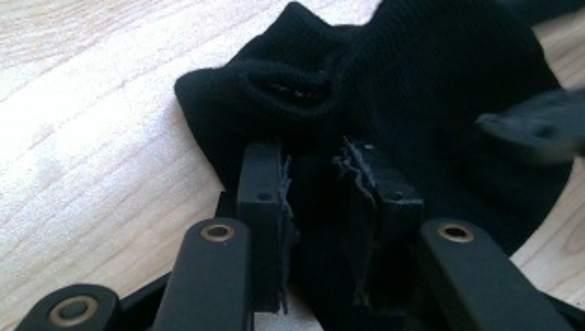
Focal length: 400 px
please estimate depth for the spot at pixel 279,160
Tell me briefly. Maybe 3.4 in.
Does the spot at pixel 168,77 or the spot at pixel 366,222 sit farther from the camera? Tell me briefly. Probably the spot at pixel 168,77.
For the log: distance between the spot at pixel 433,276 and the spot at pixel 168,77? Tell me briefly. Somewhere around 3.3 in.
The spot at pixel 433,276 — depth? Answer in a sentence. Its depth is about 2.6 in.
Find the distance between the spot at pixel 71,17 and the camera. Tell me briefly. 4.1 in.
At what distance from the camera does the spot at pixel 448,127 appear? Answer in a sentence. I'd estimate 4.1 in.
What's the range from the camera to the spot at pixel 520,23? Answer in a sentence. That's 3.6 in.
